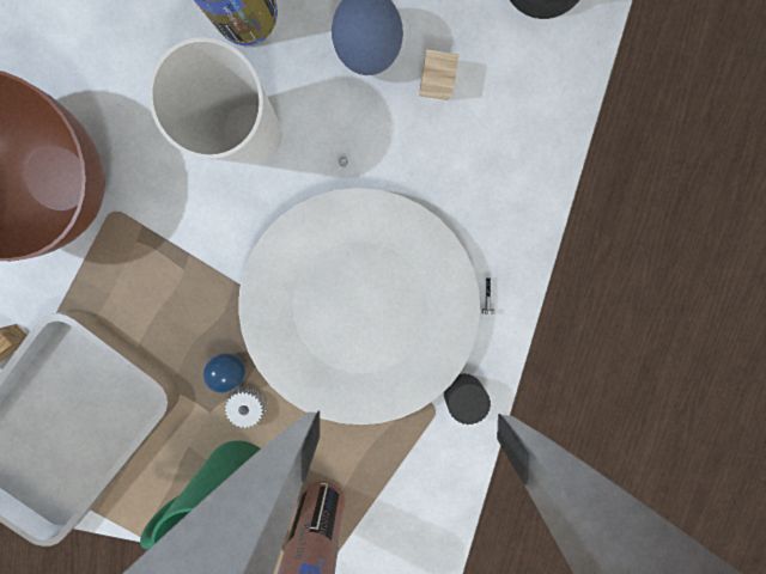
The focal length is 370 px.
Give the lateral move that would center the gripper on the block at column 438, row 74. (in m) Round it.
right 0.04

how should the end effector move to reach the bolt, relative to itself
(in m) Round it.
right 0.11; up 0.01; forward 0.28

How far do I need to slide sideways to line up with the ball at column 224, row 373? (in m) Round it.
left 0.17

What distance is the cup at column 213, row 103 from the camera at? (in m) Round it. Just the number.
0.36

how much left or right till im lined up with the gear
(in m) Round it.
left 0.17

